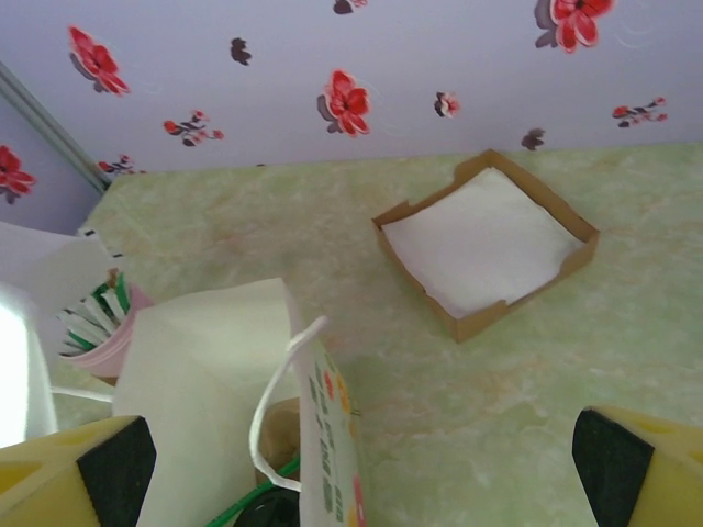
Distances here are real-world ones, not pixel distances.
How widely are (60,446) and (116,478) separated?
0.49 inches

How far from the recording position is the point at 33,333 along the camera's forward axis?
0.124 m

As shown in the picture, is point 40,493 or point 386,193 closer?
point 40,493

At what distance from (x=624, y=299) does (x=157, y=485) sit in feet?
1.681

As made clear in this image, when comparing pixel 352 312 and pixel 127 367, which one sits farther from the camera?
pixel 352 312

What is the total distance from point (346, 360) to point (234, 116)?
0.472 m

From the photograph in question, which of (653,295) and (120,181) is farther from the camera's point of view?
(120,181)

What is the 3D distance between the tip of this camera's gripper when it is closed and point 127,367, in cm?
25.1

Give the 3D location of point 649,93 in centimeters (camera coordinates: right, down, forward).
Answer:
(39.7, -22.9, 56.9)

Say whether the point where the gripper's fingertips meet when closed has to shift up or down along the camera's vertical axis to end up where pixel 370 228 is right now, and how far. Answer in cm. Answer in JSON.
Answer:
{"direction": "up", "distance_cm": 9.1}

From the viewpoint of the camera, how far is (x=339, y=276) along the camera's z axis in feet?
2.040

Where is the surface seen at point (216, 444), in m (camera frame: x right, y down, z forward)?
(-0.123, 0.161, 0.379)

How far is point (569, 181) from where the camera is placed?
0.620 metres

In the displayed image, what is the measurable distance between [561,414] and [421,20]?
503mm

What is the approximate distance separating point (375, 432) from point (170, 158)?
67.7 cm

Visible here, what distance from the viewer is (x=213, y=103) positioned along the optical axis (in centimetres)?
72.5

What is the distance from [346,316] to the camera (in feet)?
1.902

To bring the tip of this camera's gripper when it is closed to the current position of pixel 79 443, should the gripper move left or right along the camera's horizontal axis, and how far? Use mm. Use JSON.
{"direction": "left", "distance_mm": 52}

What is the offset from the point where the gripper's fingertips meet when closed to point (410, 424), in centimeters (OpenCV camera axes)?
(6.0, 14.3, 38.4)

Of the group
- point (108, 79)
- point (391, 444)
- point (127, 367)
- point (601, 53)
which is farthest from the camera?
point (108, 79)

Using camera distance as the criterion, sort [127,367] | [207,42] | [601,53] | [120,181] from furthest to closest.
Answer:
[120,181], [207,42], [601,53], [127,367]

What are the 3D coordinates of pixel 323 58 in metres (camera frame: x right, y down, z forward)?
(-0.045, -0.300, 0.621)

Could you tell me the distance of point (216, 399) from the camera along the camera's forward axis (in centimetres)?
39.5

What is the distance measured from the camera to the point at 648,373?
17.62 inches

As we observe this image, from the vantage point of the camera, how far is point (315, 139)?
2.449 feet

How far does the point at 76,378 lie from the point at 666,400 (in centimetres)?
75.5

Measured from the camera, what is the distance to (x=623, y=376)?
452 mm
